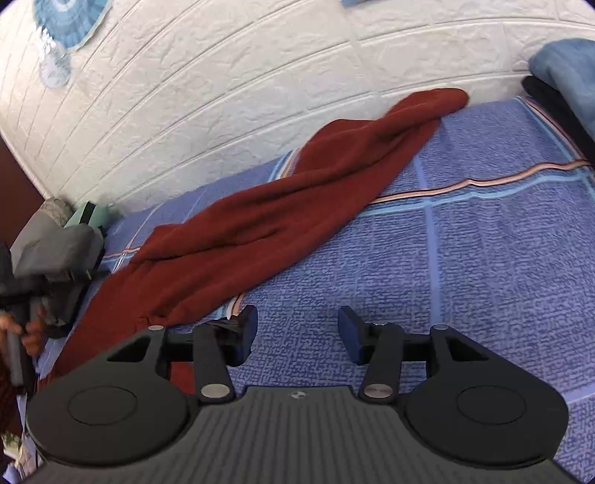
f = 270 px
The white brick-pattern wall at (223, 93) is at a depth of 34.5 centimeters.
The range from the camera to point (169, 101) is 36.4 centimeters.
Checking point (119, 131) against point (356, 309), the farther from the camera turns out to be point (119, 131).
The z-distance from the camera to point (438, 93) is 23.3 centimeters.
The segment joining point (169, 101) and point (462, 425) has a length of 49.1 centimeters.
Seen from the camera, point (268, 95) lies further off than point (462, 425) by about 29.6 centimeters.
